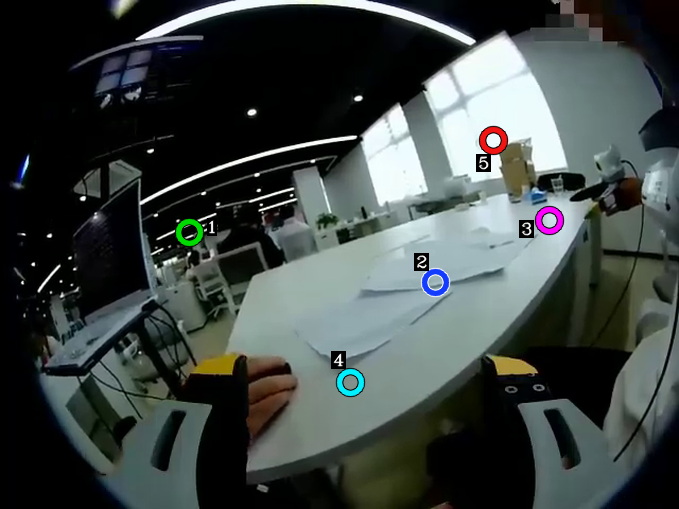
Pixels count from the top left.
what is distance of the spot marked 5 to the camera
Roughly 2.14 m.
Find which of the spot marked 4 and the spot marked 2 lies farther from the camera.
The spot marked 2.
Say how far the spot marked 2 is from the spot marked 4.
Roughly 0.26 m.
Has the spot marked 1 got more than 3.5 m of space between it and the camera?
Yes.
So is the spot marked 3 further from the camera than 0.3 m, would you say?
Yes.
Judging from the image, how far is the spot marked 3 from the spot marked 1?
Roughly 6.61 m.
